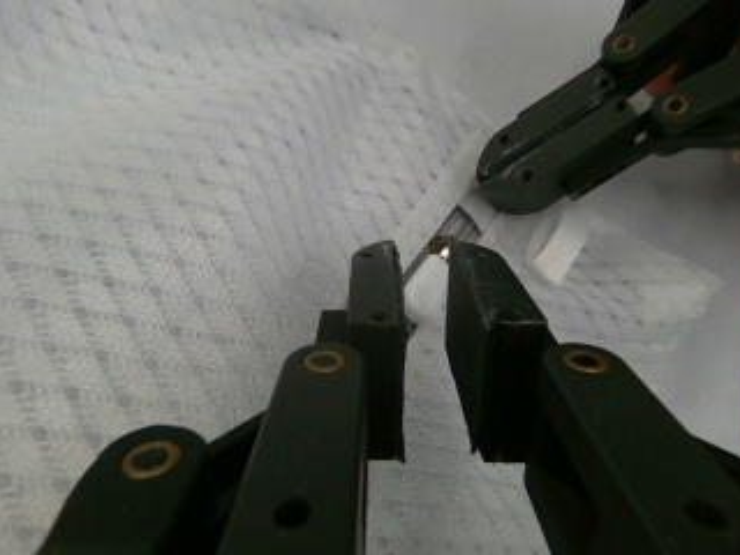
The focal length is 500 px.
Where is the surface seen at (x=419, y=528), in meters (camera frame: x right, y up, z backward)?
(0.011, -0.055, -0.110)

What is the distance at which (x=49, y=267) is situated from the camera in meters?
0.101

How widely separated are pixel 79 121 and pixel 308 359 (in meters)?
0.089

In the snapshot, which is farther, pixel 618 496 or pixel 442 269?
pixel 442 269

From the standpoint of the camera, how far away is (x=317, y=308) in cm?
11.9

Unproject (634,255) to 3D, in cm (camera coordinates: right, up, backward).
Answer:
(7.7, 0.6, -14.4)

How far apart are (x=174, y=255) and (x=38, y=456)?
46 millimetres

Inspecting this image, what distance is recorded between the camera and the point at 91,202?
10.8 cm

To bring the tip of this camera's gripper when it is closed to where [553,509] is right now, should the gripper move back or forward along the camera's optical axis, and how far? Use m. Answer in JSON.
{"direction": "back", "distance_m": 0.044}

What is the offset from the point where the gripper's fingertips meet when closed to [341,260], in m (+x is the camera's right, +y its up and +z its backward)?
(-0.018, 0.006, -0.014)

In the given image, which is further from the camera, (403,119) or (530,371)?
(403,119)

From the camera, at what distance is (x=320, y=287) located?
12.1 centimetres

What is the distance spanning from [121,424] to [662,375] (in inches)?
5.69

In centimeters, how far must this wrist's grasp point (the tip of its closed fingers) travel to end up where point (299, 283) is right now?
2.8

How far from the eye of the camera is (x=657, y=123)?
0.115 metres

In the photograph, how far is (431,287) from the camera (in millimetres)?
119

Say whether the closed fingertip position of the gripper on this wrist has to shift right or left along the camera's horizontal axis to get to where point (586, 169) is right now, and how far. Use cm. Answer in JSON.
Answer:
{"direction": "right", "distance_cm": 4.4}

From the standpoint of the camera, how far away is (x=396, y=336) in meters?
0.071

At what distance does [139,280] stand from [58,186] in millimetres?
27

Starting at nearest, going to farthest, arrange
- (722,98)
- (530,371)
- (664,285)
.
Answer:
(530,371) < (722,98) < (664,285)

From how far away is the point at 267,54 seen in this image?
5.42 inches

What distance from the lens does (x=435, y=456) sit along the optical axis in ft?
0.381

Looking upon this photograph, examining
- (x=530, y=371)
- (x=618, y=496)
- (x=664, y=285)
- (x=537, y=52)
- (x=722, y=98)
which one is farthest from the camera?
(x=537, y=52)

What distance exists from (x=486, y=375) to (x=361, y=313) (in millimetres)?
20

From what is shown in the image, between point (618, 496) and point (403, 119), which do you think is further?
point (403, 119)

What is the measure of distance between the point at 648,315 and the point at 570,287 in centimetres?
2.2

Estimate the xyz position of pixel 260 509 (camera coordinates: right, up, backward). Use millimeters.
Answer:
(-10, -21, -45)
